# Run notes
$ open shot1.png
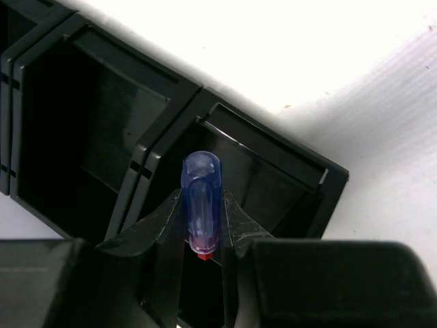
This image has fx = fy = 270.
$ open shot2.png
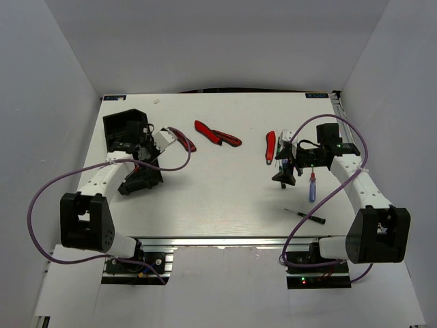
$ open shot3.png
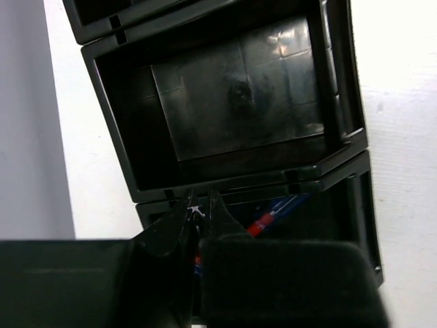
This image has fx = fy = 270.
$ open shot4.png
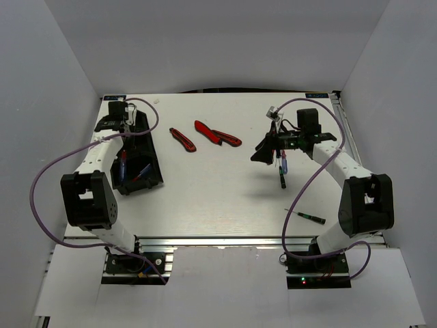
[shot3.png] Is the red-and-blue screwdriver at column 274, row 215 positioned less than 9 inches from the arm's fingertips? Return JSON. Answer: {"result": true}
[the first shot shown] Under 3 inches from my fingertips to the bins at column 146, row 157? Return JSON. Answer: {"result": true}
